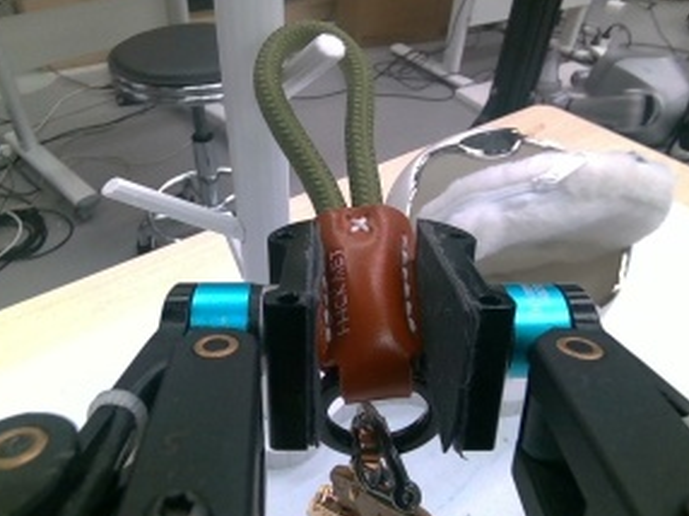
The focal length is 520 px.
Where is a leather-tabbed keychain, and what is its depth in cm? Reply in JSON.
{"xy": [367, 329], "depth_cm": 9.8}
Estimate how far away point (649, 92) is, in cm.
167.9
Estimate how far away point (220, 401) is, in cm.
6.4
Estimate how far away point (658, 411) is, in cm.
6.2
